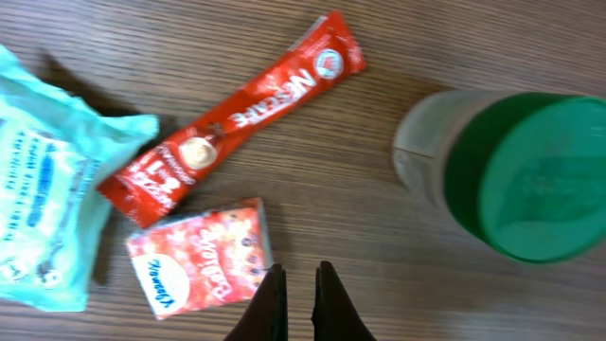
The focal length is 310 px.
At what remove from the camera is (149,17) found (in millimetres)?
162

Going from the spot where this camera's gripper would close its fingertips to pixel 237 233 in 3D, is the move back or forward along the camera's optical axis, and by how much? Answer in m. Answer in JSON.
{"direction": "forward", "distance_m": 0.071}

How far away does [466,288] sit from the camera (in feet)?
0.75

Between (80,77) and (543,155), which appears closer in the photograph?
(543,155)

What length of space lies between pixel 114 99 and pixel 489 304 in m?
0.29

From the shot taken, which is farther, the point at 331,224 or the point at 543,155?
the point at 331,224

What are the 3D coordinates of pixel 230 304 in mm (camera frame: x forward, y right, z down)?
(211, -51, 92)

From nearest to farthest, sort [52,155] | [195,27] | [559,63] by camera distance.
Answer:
[52,155]
[195,27]
[559,63]

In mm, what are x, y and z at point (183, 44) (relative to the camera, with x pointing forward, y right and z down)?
(167, -66, -69)

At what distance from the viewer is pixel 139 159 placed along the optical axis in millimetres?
167

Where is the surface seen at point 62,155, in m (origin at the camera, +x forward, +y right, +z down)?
(0.142, -0.113, -0.007)

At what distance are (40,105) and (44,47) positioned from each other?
0.04 meters

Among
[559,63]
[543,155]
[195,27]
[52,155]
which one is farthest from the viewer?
[559,63]

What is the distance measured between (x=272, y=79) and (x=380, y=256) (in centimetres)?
13.7

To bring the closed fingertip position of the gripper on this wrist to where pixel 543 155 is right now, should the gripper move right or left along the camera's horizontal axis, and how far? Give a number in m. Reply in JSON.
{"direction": "right", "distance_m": 0.088}

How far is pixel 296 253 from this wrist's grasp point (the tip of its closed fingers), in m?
0.11

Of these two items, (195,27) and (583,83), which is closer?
(195,27)

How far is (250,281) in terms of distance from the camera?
171 millimetres

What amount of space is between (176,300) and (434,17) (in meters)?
0.22

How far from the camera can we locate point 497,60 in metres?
0.19

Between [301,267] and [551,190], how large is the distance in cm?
14.6

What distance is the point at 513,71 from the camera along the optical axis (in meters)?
0.19

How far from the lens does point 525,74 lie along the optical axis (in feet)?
0.63

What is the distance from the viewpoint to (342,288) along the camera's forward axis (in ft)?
0.26

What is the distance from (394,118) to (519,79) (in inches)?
3.29

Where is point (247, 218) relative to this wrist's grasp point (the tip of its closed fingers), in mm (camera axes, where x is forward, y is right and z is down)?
(71, -30, -8)

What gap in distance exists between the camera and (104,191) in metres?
0.17
